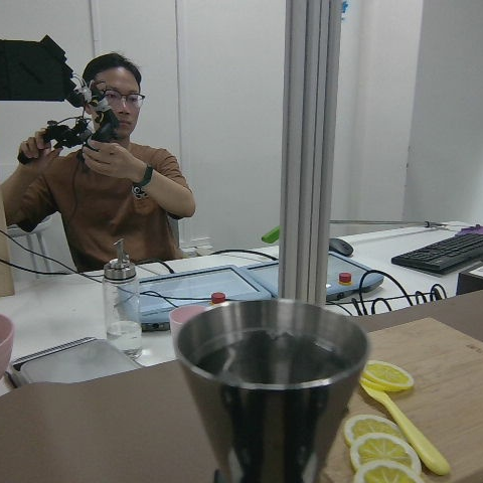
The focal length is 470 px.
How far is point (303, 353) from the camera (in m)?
0.126
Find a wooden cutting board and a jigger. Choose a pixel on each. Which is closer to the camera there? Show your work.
Wooden cutting board: at (482, 405), depth ≈ 48.2 cm
Jigger: at (272, 366), depth ≈ 12.8 cm
Comparison: 12.8 < 48.2
Answer: jigger
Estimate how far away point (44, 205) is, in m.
1.460
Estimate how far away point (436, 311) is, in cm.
74.7
